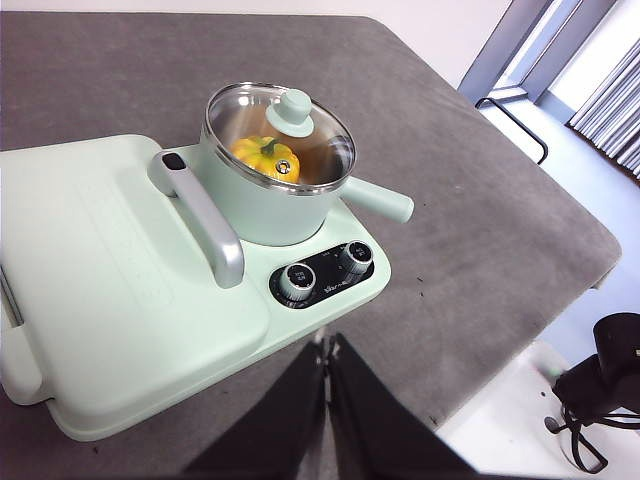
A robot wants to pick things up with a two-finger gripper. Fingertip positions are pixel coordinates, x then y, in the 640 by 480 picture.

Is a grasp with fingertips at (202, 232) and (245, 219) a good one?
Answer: No

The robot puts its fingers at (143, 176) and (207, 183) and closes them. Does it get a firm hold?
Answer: No

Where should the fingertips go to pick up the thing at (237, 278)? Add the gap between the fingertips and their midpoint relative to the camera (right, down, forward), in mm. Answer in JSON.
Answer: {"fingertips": [[160, 220], [225, 213]], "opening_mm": 57, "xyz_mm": [-119, -21, 405]}

